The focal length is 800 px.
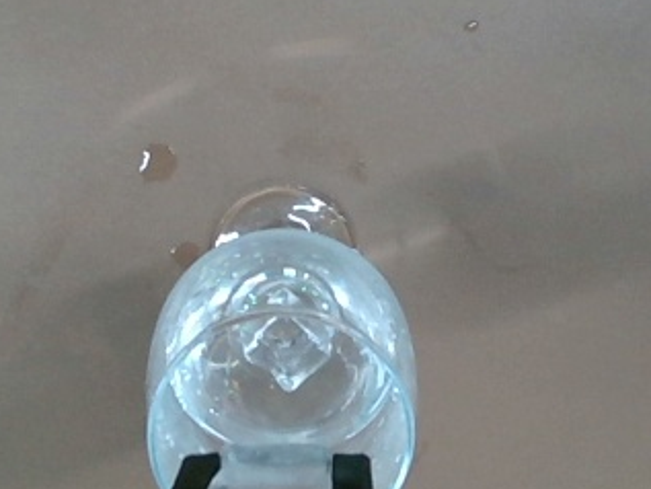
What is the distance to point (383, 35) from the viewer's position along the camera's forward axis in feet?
1.18

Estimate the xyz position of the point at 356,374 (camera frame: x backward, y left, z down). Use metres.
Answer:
(-0.217, -0.008, 0.035)

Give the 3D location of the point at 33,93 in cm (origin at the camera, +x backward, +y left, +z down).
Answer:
(-35.8, 13.3, -6.9)

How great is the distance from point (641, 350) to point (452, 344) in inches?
3.76

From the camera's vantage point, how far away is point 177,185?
1.215ft

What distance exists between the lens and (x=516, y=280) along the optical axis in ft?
1.27

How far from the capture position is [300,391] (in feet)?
0.71

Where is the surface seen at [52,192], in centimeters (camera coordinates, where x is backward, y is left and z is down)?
(-36.8, 12.7, -2.4)

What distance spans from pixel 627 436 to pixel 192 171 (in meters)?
0.26

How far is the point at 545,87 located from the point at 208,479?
27.9 centimetres

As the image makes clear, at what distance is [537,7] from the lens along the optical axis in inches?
14.22

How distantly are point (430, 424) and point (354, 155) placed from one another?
0.459ft

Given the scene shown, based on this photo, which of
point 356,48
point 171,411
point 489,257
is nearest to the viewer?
point 171,411

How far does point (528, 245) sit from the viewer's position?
38.4 cm

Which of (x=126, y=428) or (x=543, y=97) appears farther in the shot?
(x=126, y=428)

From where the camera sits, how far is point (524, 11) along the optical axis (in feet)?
1.19

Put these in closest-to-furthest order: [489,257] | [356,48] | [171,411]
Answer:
1. [171,411]
2. [356,48]
3. [489,257]

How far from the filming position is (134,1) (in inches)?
13.87

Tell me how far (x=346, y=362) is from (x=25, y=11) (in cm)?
23.5

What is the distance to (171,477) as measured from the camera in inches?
7.51

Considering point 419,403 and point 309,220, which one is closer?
point 309,220

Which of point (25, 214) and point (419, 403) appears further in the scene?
point (419, 403)

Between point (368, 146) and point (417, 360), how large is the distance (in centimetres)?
10.8
